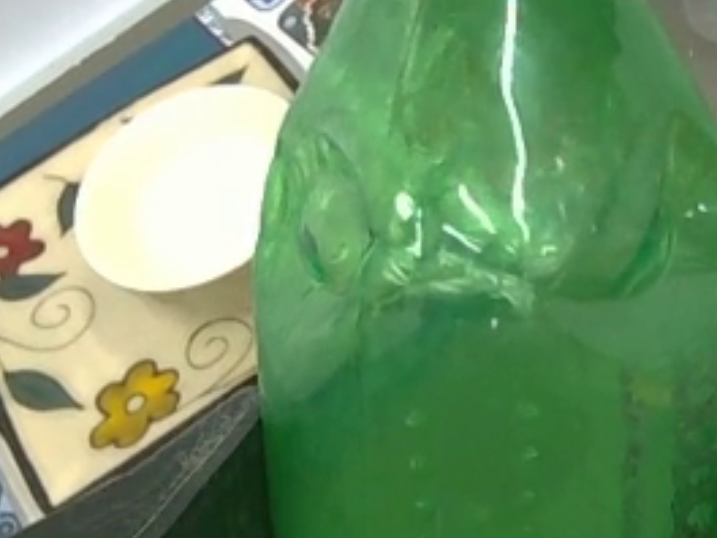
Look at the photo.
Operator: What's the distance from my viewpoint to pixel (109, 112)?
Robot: 64.6 centimeters
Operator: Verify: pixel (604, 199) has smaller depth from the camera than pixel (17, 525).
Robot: yep
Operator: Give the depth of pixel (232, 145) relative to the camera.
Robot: 53.5 centimeters
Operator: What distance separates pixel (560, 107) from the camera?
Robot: 10.5 centimeters
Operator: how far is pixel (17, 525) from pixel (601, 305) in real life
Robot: 47.1 centimeters
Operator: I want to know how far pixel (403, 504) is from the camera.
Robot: 11.4 centimeters
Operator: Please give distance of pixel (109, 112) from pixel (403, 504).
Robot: 56.5 centimeters
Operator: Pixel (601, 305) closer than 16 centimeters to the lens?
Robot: yep
